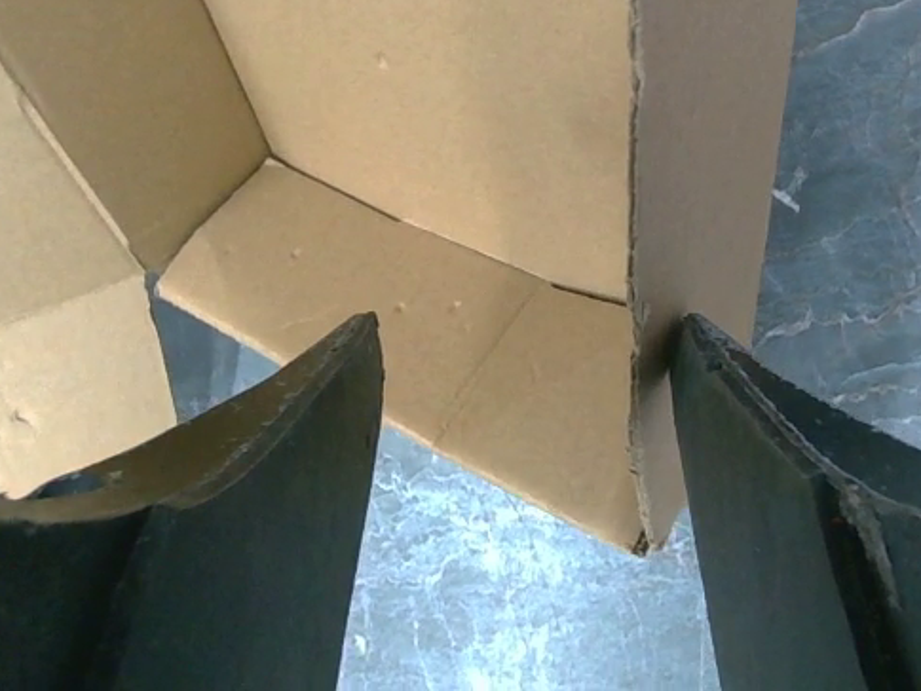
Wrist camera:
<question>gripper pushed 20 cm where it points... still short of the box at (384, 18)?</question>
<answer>No.</answer>
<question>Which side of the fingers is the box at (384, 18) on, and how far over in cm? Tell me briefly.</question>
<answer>3.4 cm left or so.</answer>
